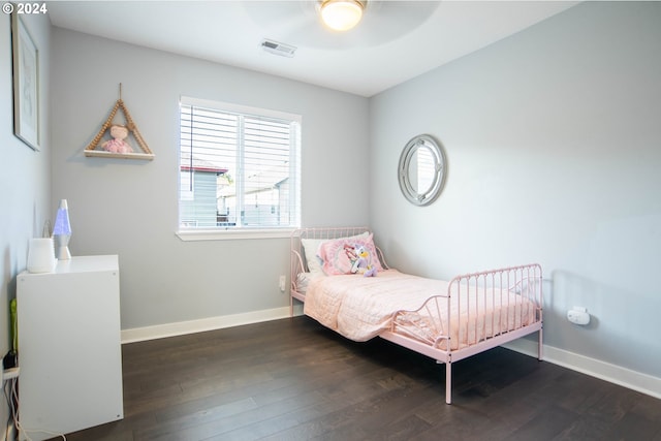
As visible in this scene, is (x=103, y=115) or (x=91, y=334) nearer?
(x=91, y=334)

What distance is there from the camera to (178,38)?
2830 millimetres

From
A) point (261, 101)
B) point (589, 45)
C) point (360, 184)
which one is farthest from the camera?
point (360, 184)

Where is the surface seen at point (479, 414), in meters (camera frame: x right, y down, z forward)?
(0.80, 1.04, 1.89)

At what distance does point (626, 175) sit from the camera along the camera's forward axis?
221cm

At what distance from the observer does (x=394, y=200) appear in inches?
155

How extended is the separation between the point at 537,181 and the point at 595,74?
0.76m

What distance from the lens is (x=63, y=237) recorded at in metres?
2.18

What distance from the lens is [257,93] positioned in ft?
11.5

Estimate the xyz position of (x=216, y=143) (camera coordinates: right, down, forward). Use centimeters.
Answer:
(-108, -73, 333)

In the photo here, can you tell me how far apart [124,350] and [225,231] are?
48.9 inches

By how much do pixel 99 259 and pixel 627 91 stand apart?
3.49 m

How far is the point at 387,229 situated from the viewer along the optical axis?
4027 mm

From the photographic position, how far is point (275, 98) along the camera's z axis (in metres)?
3.61

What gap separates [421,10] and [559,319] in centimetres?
229

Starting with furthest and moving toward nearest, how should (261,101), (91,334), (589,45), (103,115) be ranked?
(261,101) > (103,115) > (589,45) > (91,334)

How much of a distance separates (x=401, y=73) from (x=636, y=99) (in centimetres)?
195

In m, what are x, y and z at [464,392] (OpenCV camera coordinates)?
(0.80, 1.03, 2.12)

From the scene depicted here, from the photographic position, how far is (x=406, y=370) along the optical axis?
96.5 inches

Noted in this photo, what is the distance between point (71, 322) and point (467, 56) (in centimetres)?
344

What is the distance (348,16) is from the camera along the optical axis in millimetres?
1994

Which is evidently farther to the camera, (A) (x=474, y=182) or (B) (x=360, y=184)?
(B) (x=360, y=184)

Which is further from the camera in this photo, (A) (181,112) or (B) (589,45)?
(A) (181,112)
